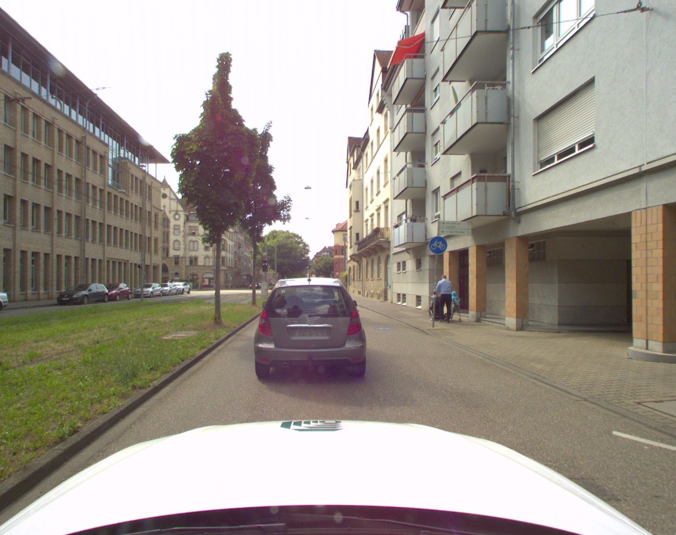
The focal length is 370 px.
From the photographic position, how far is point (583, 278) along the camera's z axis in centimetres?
1189

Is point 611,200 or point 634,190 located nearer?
point 634,190

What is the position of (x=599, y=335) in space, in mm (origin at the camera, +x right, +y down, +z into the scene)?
(6424, 1703, 9795)

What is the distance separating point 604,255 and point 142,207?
45274 millimetres

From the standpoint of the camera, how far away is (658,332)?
23.6 ft

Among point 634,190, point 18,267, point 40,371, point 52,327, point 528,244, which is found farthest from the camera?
point 18,267

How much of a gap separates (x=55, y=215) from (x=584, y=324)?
34.7 metres

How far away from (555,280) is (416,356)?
22.3 ft

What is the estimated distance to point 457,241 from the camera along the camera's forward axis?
15.9 m

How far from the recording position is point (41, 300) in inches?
1019

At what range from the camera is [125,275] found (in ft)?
128

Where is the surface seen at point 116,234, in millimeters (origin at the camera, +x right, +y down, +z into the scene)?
(-23320, -3423, 37043)

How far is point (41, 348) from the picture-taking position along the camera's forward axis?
773 cm

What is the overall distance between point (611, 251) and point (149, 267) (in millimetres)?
46496

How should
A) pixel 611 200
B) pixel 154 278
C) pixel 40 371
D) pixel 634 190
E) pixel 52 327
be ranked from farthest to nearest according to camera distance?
pixel 154 278, pixel 52 327, pixel 611 200, pixel 634 190, pixel 40 371

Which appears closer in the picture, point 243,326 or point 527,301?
point 527,301

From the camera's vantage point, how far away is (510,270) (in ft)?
39.1

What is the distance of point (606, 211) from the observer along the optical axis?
841cm

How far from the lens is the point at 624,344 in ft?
27.9

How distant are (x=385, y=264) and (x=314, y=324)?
974 inches

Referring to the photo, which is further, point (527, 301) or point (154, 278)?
point (154, 278)

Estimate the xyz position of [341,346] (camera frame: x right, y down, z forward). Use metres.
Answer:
(0.02, 1.17, 5.52)

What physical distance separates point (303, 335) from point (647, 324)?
6.54 metres
